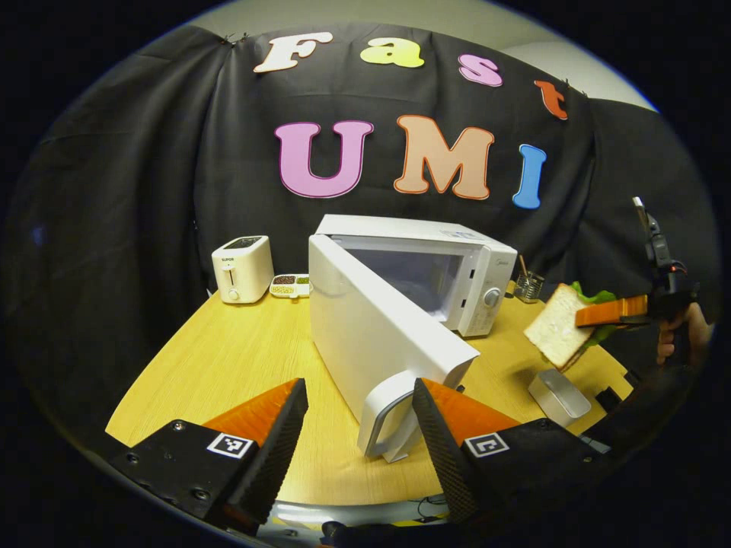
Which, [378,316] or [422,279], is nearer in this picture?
[378,316]

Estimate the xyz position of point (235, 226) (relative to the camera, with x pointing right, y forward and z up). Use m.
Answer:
(-0.447, 0.742, 0.189)

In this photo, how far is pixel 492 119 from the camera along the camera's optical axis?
2.016ft

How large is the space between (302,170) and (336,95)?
0.320 metres

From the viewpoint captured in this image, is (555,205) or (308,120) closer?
(308,120)

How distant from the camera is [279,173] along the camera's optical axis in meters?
0.690

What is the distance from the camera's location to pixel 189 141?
51.9 cm

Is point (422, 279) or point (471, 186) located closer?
point (422, 279)

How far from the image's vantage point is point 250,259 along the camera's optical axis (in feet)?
1.861

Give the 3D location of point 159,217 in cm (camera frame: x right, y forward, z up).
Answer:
(-59.0, 49.5, 19.1)

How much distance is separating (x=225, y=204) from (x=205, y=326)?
48.5cm

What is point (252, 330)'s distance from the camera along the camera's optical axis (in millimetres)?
479

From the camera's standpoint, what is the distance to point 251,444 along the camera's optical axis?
0.061 meters

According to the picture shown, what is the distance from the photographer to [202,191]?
64.3 centimetres

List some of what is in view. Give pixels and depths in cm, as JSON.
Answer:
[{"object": "wooden table", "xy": [237, 365], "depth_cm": 36.6}]

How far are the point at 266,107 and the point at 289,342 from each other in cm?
81.6

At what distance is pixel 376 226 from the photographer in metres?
0.502

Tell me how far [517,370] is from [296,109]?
3.301 feet
